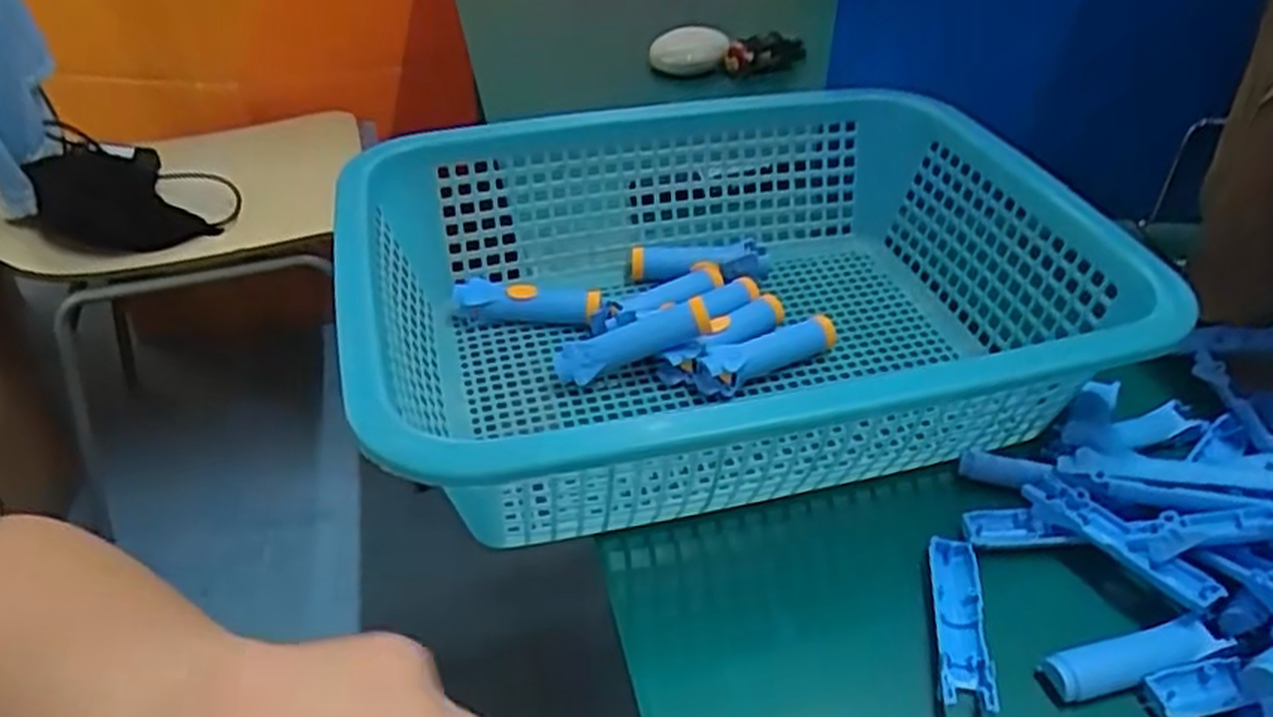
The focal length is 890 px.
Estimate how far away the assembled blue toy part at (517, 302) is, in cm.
49.3
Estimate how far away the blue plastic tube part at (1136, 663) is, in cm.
33.0
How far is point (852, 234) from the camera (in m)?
0.39
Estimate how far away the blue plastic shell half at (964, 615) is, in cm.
34.5
